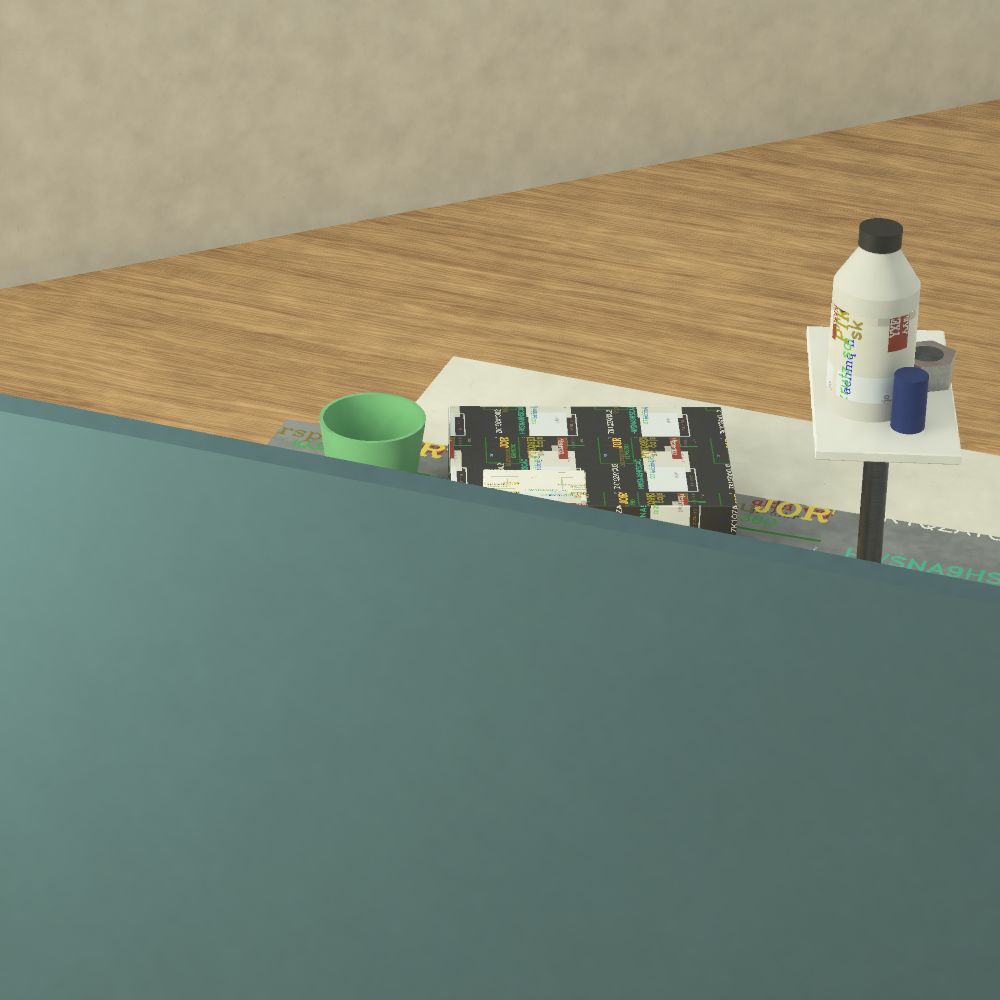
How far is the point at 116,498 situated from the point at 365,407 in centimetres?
73.1

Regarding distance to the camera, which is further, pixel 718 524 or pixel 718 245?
pixel 718 245

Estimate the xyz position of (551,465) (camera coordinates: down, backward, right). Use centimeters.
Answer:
(-2.7, -287.9, 4.0)

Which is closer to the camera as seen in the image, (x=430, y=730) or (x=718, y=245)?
(x=430, y=730)

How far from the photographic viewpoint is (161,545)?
2.193m

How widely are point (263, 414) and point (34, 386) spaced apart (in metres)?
0.322

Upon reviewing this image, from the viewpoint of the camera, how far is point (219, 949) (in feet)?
7.625

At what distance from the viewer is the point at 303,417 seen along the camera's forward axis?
496.6 centimetres

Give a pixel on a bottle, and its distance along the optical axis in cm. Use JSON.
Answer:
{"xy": [871, 324], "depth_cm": 254.8}

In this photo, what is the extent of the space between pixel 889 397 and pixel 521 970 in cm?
54.9

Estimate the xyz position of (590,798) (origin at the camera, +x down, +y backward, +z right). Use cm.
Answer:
(17.5, -217.0, 5.3)

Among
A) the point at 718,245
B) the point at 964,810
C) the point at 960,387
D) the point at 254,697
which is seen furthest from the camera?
the point at 718,245

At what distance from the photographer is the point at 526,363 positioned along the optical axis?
511.5 centimetres

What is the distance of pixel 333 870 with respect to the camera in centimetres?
226.3

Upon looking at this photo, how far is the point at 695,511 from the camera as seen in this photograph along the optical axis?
2.830 m

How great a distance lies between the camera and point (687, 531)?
2.078 m

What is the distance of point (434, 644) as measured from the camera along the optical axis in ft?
7.078

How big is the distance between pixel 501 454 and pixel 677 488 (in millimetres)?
144
